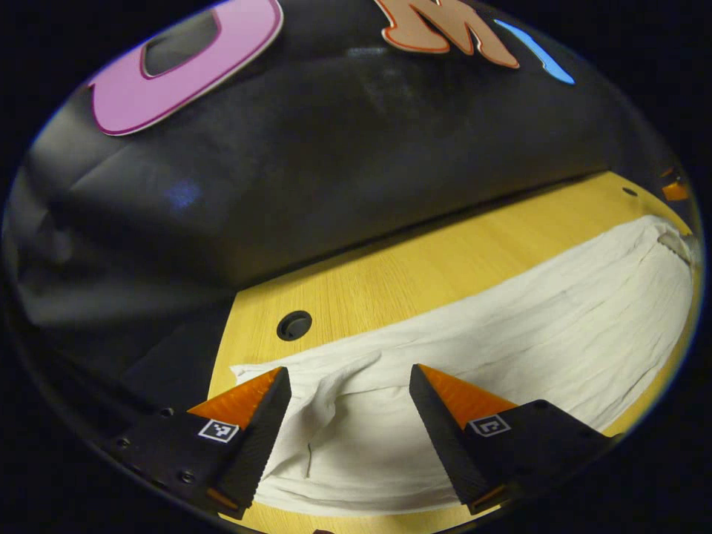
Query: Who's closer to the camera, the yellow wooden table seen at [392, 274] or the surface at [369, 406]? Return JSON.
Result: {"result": "surface at [369, 406]"}
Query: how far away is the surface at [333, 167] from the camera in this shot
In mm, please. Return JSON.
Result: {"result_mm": 267}
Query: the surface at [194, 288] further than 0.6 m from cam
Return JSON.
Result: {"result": false}
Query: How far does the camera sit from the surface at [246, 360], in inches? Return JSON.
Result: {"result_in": 10.6}
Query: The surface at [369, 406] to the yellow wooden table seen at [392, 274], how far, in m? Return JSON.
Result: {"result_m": 0.197}
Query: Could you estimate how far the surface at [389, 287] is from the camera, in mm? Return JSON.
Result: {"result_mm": 306}
